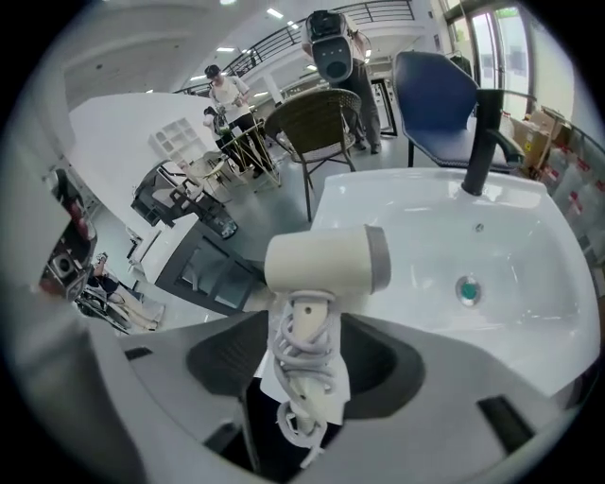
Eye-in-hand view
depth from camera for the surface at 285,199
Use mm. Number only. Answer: 1359
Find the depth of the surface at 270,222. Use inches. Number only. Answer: 48.0
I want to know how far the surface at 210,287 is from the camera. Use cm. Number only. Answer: 80.4
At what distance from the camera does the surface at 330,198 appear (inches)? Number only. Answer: 11.4
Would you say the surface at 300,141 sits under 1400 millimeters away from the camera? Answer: Yes.
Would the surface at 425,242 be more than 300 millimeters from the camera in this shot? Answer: No.
